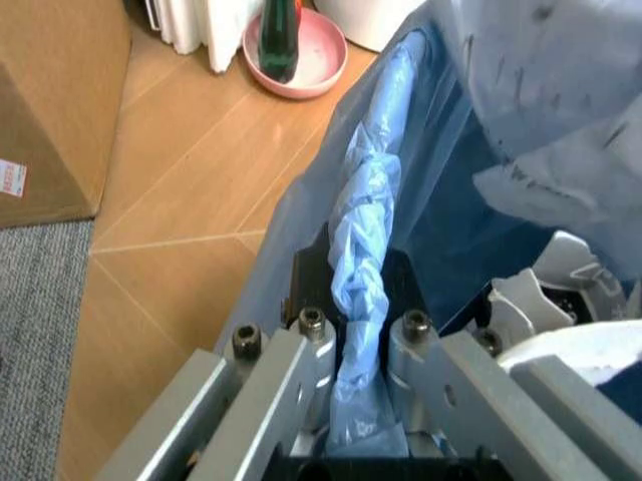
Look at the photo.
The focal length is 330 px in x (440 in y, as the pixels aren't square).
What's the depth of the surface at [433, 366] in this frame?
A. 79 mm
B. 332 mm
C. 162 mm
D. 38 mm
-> A
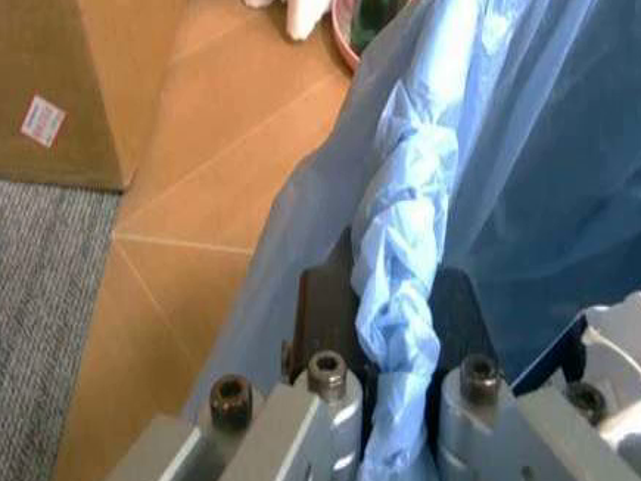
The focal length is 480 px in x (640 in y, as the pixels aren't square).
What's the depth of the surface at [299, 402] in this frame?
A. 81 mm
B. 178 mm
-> A
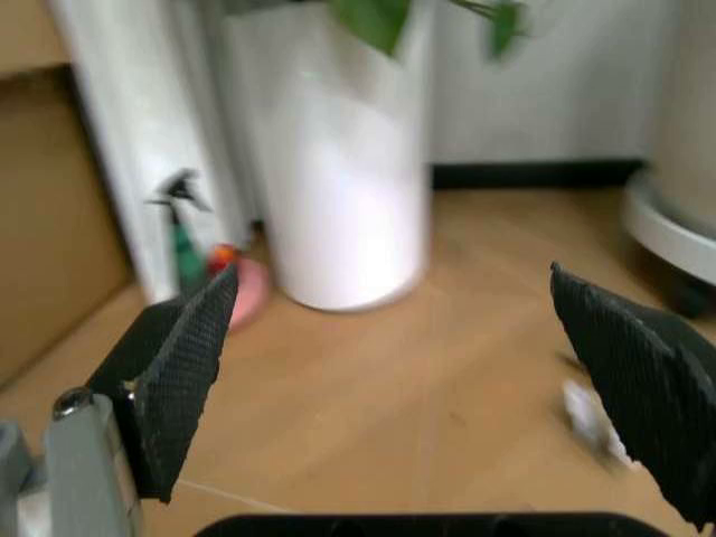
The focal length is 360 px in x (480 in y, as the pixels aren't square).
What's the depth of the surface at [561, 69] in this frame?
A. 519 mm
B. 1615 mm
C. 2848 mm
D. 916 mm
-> D
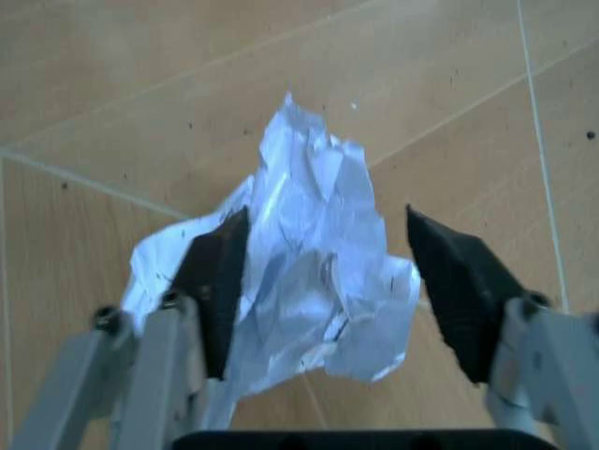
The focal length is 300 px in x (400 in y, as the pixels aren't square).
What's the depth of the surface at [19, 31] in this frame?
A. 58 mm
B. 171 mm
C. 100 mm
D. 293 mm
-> D
